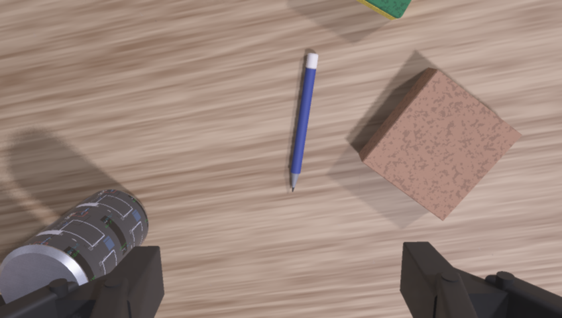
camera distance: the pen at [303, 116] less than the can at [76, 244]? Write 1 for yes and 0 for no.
0
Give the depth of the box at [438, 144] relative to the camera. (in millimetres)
Approx. 346 mm
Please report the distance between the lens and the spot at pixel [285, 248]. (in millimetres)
Approx. 411 mm
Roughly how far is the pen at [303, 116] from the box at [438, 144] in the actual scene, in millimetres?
Approx. 112 mm
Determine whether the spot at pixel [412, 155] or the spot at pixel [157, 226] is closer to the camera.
The spot at pixel [412, 155]
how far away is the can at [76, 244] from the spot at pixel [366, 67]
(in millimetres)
Approx. 263 mm
